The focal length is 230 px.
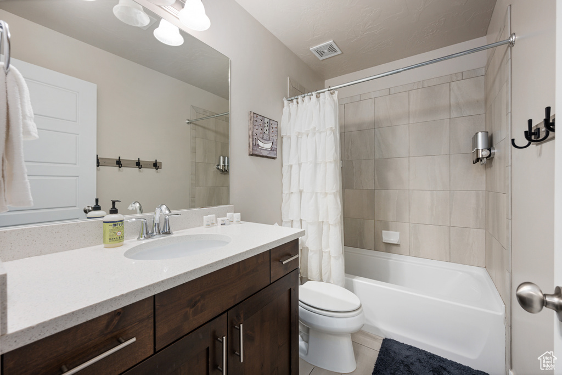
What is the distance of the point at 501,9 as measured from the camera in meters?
1.51

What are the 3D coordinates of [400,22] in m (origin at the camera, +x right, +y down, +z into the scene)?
(0.94, -1.29, 1.83)

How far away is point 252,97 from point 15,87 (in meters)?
1.30

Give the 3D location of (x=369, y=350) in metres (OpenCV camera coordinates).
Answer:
(0.61, 1.13, 1.62)

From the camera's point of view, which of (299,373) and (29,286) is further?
(299,373)

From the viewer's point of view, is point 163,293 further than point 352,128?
No

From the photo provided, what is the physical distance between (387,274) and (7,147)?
2.67 meters

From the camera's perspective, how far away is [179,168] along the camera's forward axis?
130cm

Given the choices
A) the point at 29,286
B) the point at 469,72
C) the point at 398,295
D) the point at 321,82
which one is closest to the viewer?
the point at 29,286

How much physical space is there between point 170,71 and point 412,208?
7.71 ft

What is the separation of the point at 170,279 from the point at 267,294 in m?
0.48

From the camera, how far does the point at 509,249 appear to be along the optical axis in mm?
1288

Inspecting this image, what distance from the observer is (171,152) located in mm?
1271

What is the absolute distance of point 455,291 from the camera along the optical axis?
200 cm

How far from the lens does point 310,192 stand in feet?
6.21

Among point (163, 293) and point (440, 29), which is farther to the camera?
point (440, 29)

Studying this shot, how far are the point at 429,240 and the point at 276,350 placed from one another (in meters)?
1.90

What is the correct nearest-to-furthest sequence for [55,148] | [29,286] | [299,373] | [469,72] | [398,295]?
[29,286] → [55,148] → [299,373] → [398,295] → [469,72]

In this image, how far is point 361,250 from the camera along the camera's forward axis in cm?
254

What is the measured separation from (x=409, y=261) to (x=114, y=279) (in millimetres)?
2407

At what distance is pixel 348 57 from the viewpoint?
7.64 ft

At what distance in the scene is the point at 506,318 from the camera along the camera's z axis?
4.42 feet

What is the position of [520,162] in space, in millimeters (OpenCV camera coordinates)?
(1196, -126, 1170)
